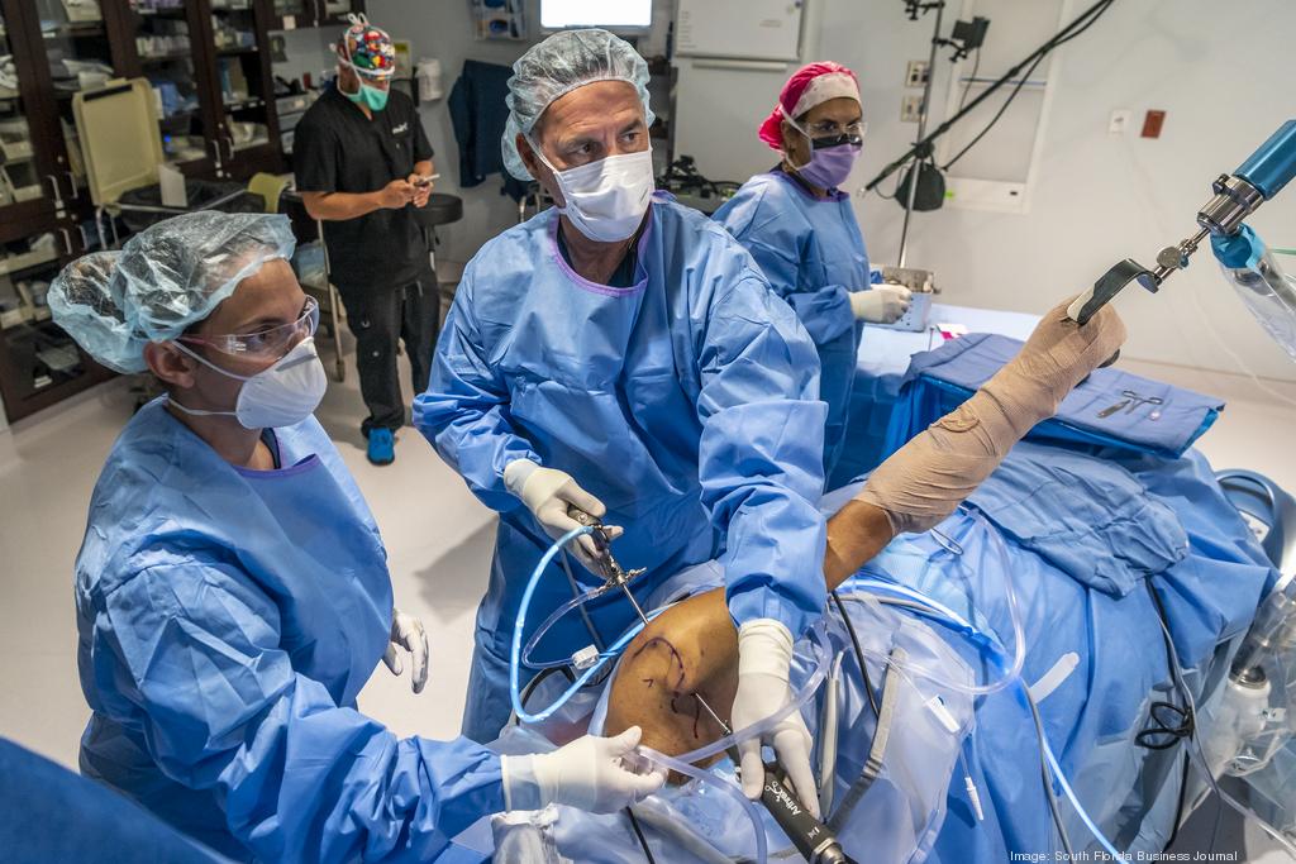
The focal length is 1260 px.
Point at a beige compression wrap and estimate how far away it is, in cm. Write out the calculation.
Location: (991, 420)
Edge pixels: (887, 514), (1114, 311)
Apparent size = sqrt((1114 - 887)**2 + (514 - 311)**2) = 305 px
Real size ~ 42.5 cm
Depth = focal length * real size / apparent size = 1260 * 42.5 / 305 = 175.6 cm
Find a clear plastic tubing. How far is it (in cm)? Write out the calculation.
Location: (781, 712)
Edge pixels: (687, 762), (828, 654)
Apparent size = sqrt((828 - 687)**2 + (762 - 654)**2) = 178 px
Real size ~ 20.6 cm
Depth = focal length * real size / apparent size = 1260 * 20.6 / 178 = 145.8 cm
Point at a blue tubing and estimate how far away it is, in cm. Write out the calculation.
Location: (522, 628)
Edge pixels: (539, 720), (576, 529)
Apparent size = sqrt((576 - 539)**2 + (720 - 529)**2) = 195 px
Real size ~ 25.0 cm
Depth = focal length * real size / apparent size = 1260 * 25.0 / 195 = 161.5 cm
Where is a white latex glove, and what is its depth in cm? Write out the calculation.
Location: (767, 701)
Edge pixels: (754, 621), (816, 817)
Apparent size = sqrt((816 - 754)**2 + (817 - 621)**2) = 206 px
Real size ~ 23.3 cm
Depth = focal length * real size / apparent size = 1260 * 23.3 / 206 = 142.5 cm
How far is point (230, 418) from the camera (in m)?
1.576
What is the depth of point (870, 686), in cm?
161.0
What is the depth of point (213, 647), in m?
1.361
